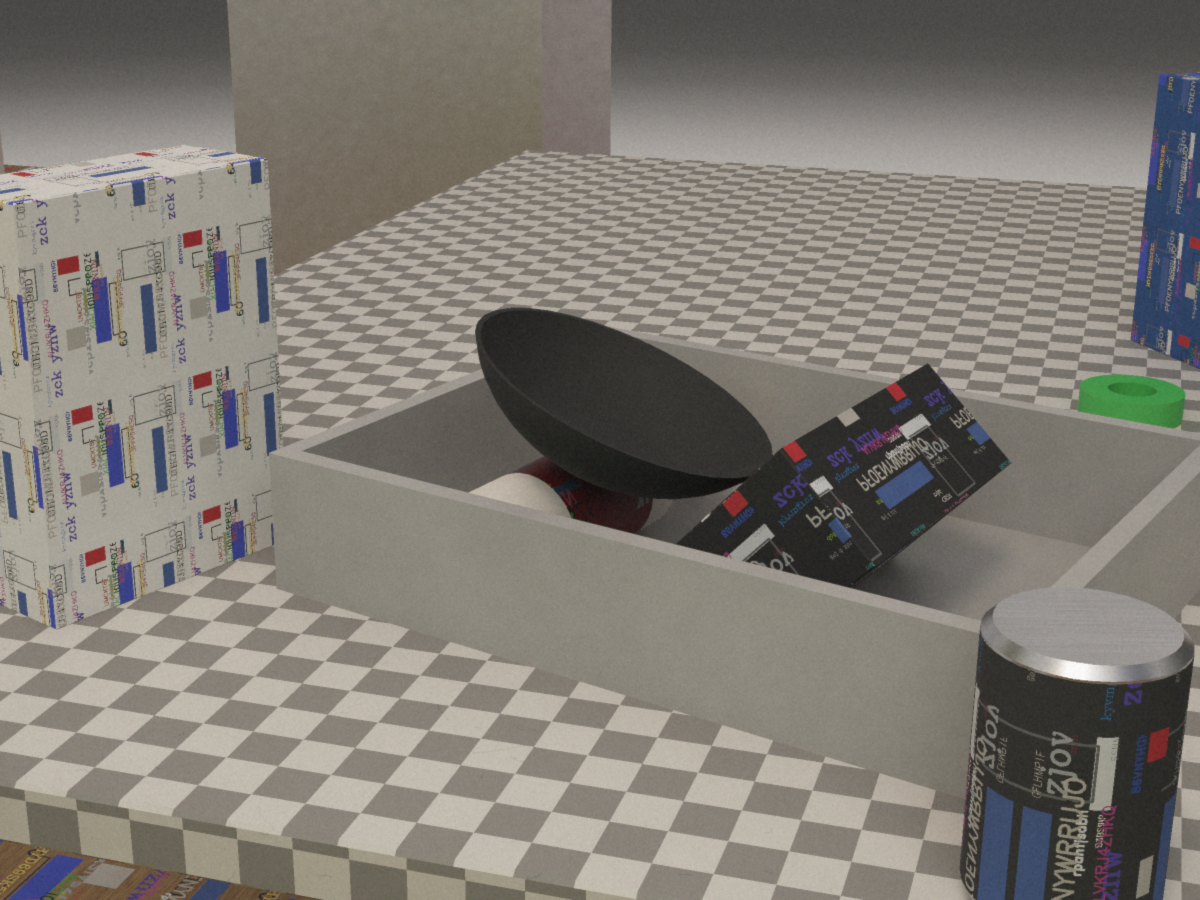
From the lens, the box at (134, 376) is about 0.89 m away.
From the lens, the bowl at (616, 406) is about 0.99 m away.
From the lens, the can at (1074, 747) is about 0.61 m away.
From the lens, point (1038, 399) is about 1.25 m away.
